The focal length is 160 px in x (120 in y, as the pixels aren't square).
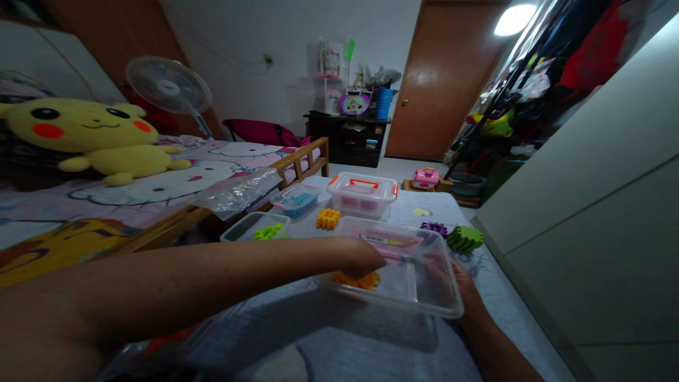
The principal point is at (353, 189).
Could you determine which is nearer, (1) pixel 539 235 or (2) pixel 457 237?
(2) pixel 457 237

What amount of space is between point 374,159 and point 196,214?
1.889m

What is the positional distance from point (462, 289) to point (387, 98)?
192.6cm

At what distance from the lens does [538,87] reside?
1.091 m

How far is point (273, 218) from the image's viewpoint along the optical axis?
0.468 m

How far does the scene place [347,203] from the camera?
54.7 cm

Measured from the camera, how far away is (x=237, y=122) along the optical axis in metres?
1.244

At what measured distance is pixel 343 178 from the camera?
1.726 ft

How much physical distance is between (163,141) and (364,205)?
5.092 feet

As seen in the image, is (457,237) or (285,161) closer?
(457,237)

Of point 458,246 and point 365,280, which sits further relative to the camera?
point 458,246

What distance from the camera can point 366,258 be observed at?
0.221m

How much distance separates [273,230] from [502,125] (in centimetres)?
195.1

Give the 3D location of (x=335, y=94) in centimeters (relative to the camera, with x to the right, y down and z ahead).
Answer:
(-19.7, -135.7, 178.1)

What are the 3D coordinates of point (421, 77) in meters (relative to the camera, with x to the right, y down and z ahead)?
(0.751, -1.620, 1.809)

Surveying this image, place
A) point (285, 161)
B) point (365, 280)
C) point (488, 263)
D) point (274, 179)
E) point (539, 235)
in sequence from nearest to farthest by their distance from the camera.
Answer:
1. point (365, 280)
2. point (488, 263)
3. point (274, 179)
4. point (285, 161)
5. point (539, 235)

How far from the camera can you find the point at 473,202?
1.428 meters

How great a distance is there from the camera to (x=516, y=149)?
1.220 meters

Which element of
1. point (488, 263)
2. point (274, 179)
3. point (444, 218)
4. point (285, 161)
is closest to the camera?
point (488, 263)

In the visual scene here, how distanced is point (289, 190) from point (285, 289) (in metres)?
0.311

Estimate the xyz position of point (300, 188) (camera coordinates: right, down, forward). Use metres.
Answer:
(-0.166, 0.000, 0.513)

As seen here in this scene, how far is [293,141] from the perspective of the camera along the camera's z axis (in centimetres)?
129.7

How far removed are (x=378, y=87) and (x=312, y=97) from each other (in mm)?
758
